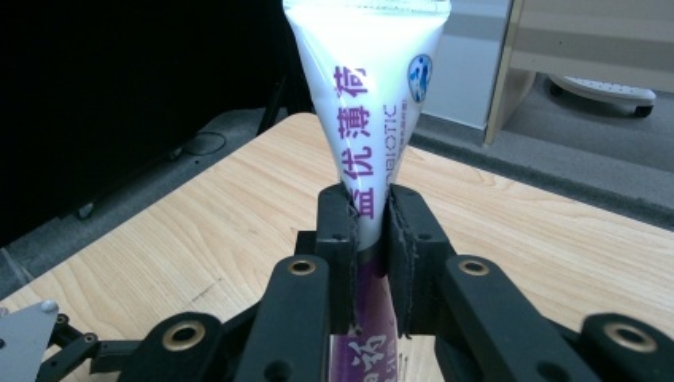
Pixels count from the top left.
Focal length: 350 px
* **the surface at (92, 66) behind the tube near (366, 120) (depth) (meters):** 1.053
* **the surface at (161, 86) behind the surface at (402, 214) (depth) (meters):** 1.264
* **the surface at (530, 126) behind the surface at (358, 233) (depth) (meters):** 1.369
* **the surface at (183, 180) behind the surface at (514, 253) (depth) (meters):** 1.176
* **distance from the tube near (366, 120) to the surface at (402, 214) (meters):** 0.025
